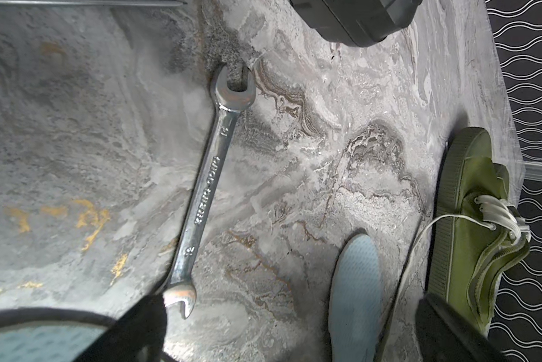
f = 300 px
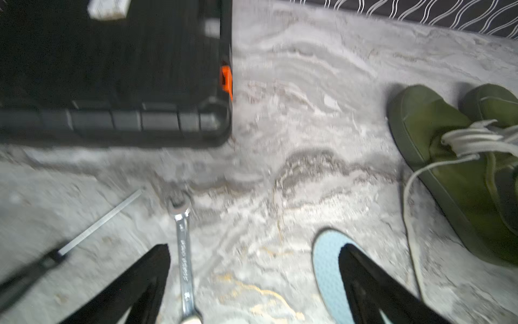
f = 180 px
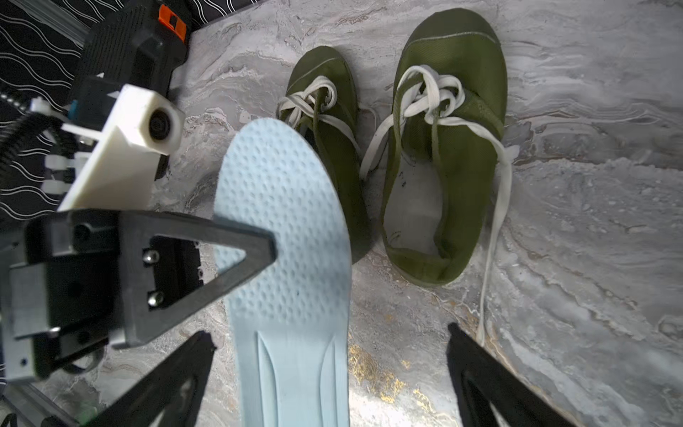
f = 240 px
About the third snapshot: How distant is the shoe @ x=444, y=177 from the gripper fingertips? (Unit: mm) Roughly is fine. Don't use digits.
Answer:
one hundred sixty-five millimetres
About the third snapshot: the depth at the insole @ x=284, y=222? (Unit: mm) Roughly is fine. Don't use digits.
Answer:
one hundred thirty-six millimetres
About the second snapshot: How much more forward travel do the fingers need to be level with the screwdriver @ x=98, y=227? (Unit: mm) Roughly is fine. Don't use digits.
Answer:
ninety-six millimetres
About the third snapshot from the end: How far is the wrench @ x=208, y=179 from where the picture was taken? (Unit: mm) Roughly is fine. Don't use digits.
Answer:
one hundred eighty-four millimetres
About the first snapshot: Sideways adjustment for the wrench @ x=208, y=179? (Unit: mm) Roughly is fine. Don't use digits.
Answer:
left fifty-three millimetres
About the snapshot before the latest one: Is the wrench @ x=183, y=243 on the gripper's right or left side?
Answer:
left
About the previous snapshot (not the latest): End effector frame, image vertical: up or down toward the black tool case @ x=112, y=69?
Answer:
up
